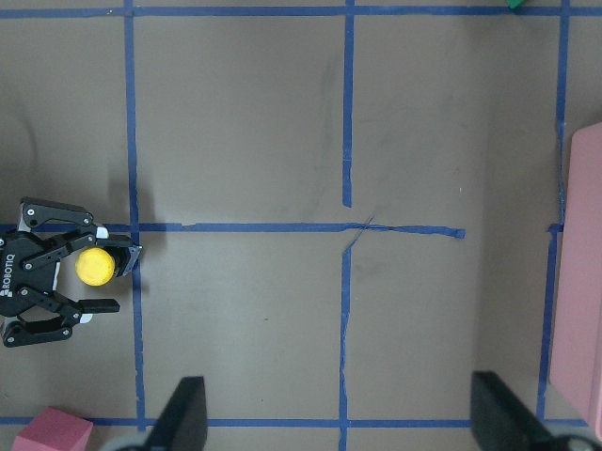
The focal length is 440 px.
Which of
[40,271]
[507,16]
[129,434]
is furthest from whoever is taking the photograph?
[129,434]

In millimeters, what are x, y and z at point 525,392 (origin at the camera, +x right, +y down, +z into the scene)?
(263, 195, 512)

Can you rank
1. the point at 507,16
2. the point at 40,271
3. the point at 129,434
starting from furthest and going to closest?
the point at 129,434 → the point at 507,16 → the point at 40,271

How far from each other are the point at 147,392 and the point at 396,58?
0.48 metres

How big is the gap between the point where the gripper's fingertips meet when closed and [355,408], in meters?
0.39

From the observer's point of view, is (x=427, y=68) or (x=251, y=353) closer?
(x=427, y=68)

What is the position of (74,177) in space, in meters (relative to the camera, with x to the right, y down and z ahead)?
(-0.259, -0.057, 0.496)

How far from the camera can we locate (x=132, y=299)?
1.669ft

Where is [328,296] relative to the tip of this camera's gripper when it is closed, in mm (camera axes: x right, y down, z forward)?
(19, 23, 345)

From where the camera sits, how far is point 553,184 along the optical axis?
490mm

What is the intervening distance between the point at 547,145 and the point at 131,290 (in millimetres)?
501

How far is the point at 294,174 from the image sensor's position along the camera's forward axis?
1.616 ft

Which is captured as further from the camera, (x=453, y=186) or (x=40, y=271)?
(x=453, y=186)

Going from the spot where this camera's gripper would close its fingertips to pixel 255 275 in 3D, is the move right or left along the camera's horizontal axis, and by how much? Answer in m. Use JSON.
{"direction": "left", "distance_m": 0.066}

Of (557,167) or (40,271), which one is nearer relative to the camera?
(40,271)

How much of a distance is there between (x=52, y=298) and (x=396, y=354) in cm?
36.8

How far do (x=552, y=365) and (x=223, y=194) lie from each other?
1.406ft

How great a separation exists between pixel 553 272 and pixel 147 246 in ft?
1.53

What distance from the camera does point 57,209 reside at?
398 mm

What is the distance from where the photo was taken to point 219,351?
1.684ft

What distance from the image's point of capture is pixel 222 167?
1.617 ft

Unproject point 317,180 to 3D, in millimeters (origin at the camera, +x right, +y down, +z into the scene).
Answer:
(17, -52, 493)

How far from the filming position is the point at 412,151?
0.49 m

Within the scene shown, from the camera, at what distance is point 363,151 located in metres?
0.49

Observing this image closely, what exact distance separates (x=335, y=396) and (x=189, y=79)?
1.318ft

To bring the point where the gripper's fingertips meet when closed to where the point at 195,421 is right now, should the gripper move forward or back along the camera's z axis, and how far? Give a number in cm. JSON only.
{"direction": "back", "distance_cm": 2.8}

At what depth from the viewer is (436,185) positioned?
19.35 inches
